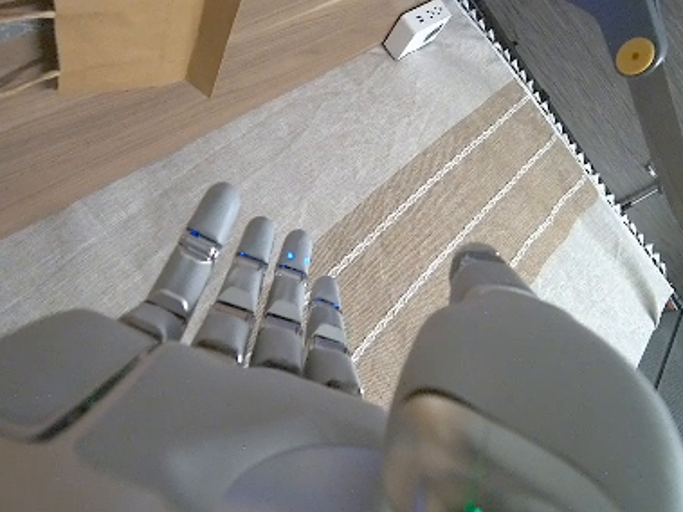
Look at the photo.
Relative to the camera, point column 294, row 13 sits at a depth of 53.4 cm.
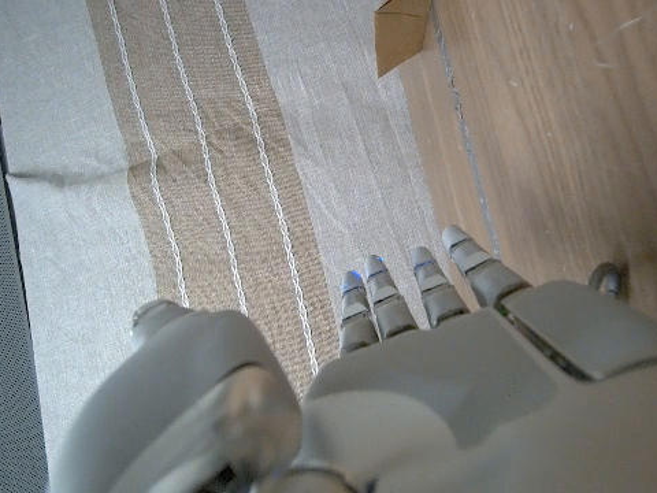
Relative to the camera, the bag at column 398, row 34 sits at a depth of 31.0 cm.
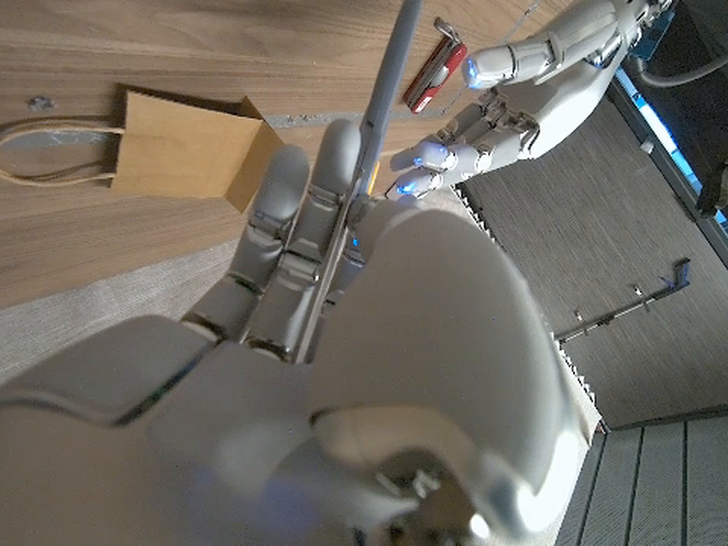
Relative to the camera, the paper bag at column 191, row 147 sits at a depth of 33.3 cm.
